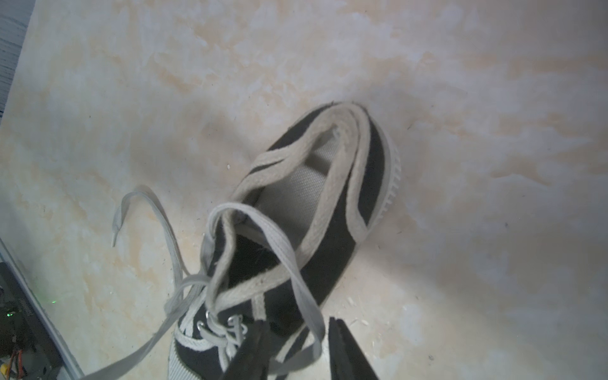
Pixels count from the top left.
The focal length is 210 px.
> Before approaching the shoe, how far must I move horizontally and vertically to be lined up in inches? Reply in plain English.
To center the shoe on the tool axis, the gripper moves 0.5 inches right and 2.6 inches up.
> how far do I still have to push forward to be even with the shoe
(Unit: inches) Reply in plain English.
Along the gripper's pointing direction, the shoe lies ahead of the fingertips by 0.7 inches.
